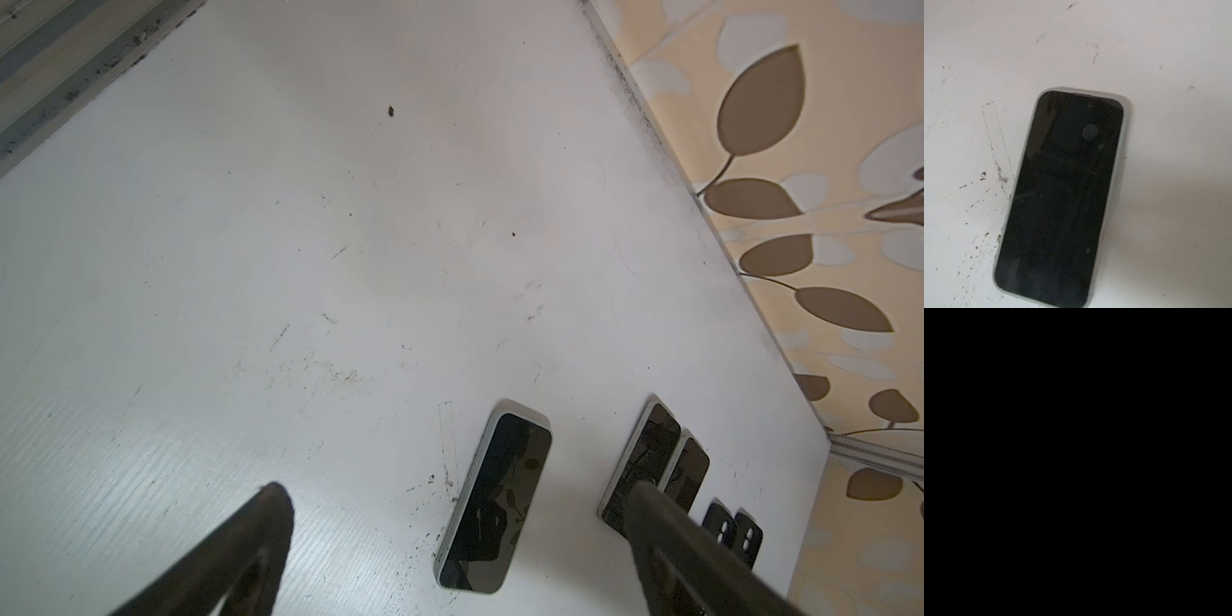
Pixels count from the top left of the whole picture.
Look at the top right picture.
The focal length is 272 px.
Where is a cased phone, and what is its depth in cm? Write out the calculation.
Location: (1061, 200)
Endpoints: (1014, 189), (1105, 208)
Size in pixels = √((1105 − 1014)² + (208 − 189)²) = 93 px
True size ≈ 7.0 cm
Distance = focal length × true size / size in pixels = 272 × 7.0 / 93 = 20.5 cm
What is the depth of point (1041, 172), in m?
0.207
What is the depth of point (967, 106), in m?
0.241
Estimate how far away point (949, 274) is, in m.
0.212
